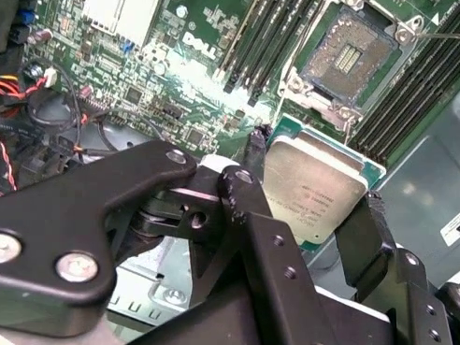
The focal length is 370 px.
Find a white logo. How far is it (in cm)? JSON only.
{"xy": [189, 40], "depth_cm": 27.5}
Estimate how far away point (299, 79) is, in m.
0.285
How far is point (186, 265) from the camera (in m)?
0.297
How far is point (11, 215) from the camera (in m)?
0.063
